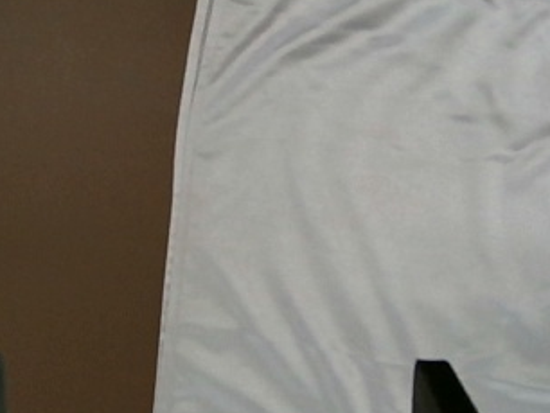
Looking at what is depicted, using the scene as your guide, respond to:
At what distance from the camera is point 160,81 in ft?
2.055

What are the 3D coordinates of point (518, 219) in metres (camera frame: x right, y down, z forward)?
(0.213, 0.011, 0.620)

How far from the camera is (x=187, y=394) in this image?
2.138ft

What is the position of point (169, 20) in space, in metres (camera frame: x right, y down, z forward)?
(-0.096, -0.170, 0.621)

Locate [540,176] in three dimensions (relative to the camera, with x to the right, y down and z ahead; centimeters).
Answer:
(23.1, -2.7, 61.5)

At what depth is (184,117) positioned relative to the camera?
24.71 inches

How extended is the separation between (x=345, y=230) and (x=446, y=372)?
1.584ft

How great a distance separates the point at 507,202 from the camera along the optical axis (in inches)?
24.37

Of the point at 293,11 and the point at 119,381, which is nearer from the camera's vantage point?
the point at 293,11

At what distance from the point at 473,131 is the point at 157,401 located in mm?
374

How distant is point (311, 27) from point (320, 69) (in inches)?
1.50

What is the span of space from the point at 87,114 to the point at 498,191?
37.6 cm

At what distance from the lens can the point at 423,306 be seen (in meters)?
0.632

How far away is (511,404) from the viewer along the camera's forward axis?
63.6 centimetres

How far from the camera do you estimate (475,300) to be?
62.9 centimetres

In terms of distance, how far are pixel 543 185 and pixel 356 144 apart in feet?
0.545

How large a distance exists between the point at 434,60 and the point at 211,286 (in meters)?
0.284

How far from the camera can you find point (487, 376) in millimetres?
635

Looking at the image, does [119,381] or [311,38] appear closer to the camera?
[311,38]

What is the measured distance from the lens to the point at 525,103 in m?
0.610
